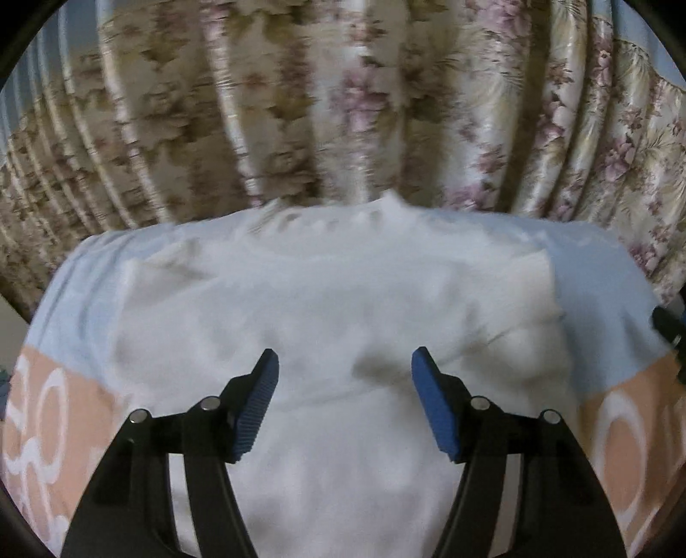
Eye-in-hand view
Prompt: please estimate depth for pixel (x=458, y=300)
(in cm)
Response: 20.4 centimetres

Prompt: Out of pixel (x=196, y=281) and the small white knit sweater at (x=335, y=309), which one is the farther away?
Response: pixel (x=196, y=281)

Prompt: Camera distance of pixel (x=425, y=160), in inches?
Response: 18.3 inches

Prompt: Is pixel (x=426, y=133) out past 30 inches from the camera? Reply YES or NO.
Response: NO

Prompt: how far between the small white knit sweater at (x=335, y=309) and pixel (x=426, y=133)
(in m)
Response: 0.409 metres

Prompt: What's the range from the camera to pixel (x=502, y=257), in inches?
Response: 8.7 inches

